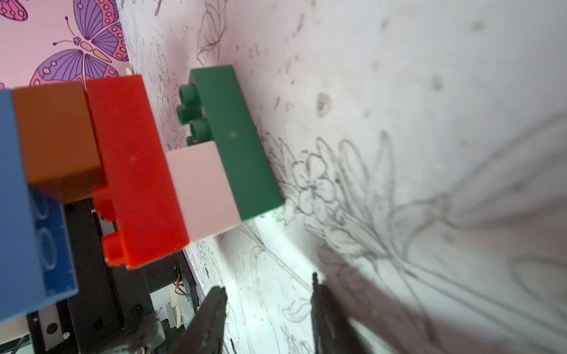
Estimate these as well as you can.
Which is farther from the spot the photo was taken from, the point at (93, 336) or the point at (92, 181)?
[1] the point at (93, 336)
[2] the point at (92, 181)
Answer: [1]
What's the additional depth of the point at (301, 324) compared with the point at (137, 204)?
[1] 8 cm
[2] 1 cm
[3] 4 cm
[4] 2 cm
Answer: [3]
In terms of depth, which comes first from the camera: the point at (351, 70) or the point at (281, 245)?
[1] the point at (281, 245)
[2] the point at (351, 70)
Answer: [2]
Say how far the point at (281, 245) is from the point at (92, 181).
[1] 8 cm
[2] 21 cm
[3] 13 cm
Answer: [1]
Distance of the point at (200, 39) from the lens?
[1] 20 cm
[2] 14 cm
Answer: [2]
